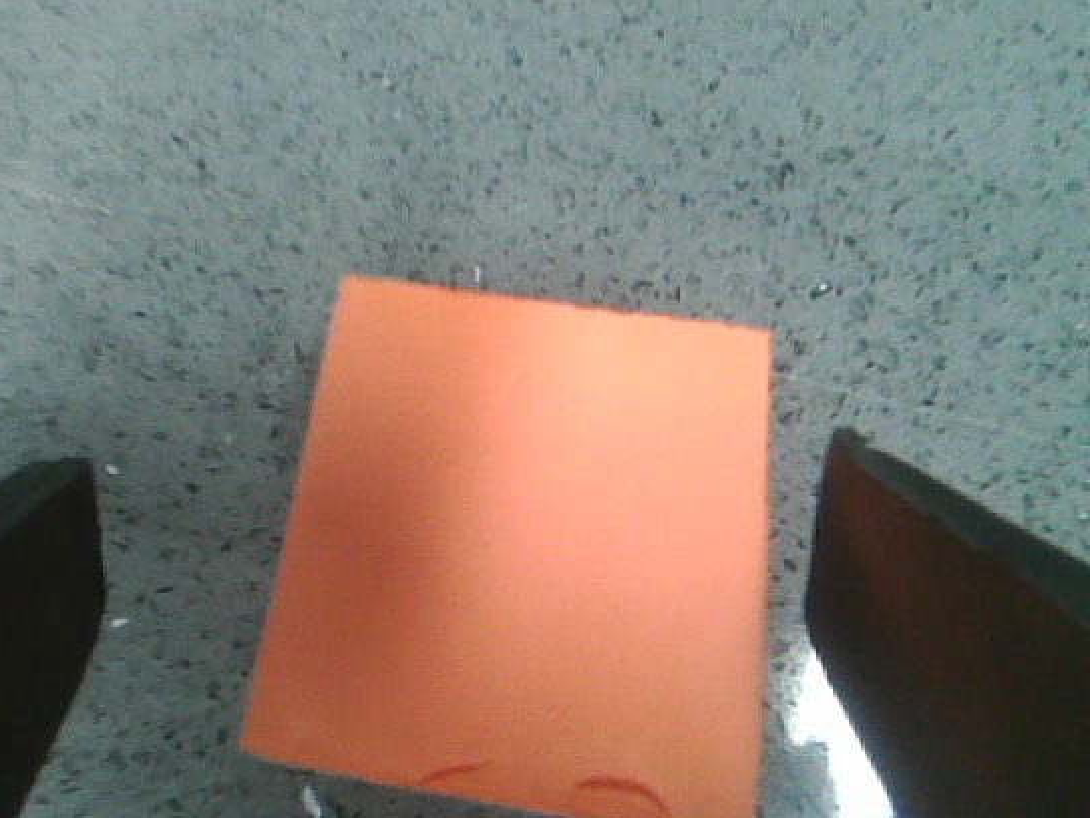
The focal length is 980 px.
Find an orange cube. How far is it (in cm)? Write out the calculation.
Location: (519, 616)
Endpoints: (289, 523), (764, 583)
Span in the image = √((764 − 289)² + (583 − 523)²) = 479 px
Real span ≈ 5.9 cm
Distance = focal length × real span / span in the image = 980 × 5.9 / 479 = 12.1 cm
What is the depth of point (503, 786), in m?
0.113
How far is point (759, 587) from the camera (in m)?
0.118
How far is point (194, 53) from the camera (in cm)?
22.4
